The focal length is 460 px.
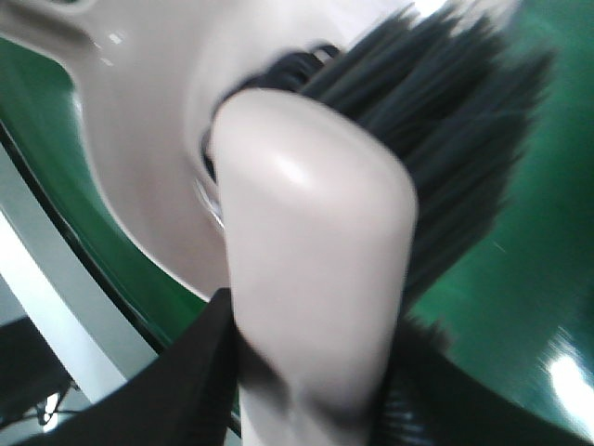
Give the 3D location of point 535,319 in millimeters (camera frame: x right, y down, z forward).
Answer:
(106, 50, 206)

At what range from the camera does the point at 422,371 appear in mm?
80

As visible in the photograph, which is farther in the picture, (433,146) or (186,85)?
(186,85)

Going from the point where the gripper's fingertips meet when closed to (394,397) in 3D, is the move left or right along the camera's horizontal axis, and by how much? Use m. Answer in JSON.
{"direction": "right", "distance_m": 0.018}

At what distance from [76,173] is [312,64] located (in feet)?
0.799

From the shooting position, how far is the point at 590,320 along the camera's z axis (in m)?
0.194

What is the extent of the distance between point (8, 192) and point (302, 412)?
36.3cm

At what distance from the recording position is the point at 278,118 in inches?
3.07

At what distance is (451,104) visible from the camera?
109 mm

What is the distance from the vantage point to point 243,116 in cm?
8.0

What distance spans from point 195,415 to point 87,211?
0.339 m

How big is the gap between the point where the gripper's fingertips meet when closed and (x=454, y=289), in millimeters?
129

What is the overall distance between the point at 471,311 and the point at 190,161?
18.4cm

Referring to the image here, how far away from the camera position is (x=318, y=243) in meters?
0.076

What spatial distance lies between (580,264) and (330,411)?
151mm

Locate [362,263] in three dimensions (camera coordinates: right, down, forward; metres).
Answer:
(0.011, 0.009, 0.076)

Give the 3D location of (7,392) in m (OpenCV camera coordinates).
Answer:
(-0.266, 0.170, 0.423)

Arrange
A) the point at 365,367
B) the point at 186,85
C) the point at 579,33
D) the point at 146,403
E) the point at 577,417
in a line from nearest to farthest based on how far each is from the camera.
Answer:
the point at 146,403 → the point at 365,367 → the point at 579,33 → the point at 577,417 → the point at 186,85

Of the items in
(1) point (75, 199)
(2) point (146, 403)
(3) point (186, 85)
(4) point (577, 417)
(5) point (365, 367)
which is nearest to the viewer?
(2) point (146, 403)

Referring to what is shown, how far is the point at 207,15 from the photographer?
0.255 meters

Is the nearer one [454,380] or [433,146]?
[454,380]

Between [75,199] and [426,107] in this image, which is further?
[75,199]

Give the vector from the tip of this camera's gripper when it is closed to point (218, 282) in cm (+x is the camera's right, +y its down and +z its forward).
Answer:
(-4.6, 1.3, 14.5)

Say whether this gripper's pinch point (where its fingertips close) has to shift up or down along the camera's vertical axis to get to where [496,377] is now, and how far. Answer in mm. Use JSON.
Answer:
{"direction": "down", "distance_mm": 52}

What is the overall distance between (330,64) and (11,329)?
0.456 metres

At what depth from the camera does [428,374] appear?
0.258ft

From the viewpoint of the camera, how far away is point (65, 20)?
23.2 cm
